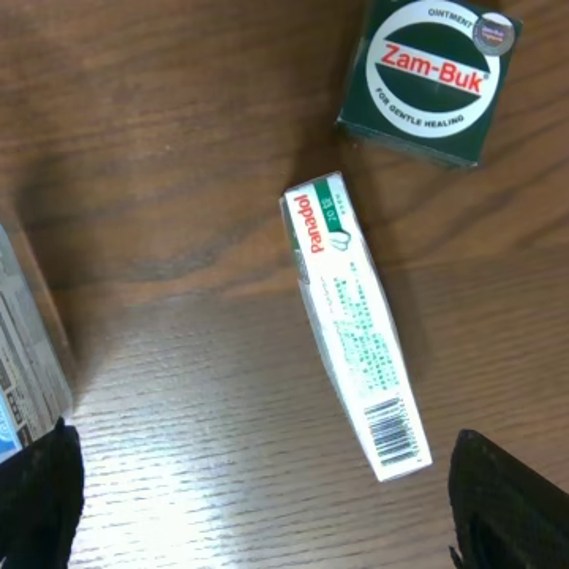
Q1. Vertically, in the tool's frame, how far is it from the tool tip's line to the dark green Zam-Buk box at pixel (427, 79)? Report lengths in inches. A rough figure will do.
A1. In the eye-in-hand camera, the up/down gap between the gripper's aim and the dark green Zam-Buk box at pixel (427, 79) is 2 inches up.

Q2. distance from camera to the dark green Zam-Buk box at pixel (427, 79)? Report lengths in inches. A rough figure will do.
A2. The z-distance from the camera to the dark green Zam-Buk box at pixel (427, 79) is 8 inches.

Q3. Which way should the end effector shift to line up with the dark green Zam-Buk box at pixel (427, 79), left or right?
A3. Horizontally, the dark green Zam-Buk box at pixel (427, 79) is offset from the gripper to the right.

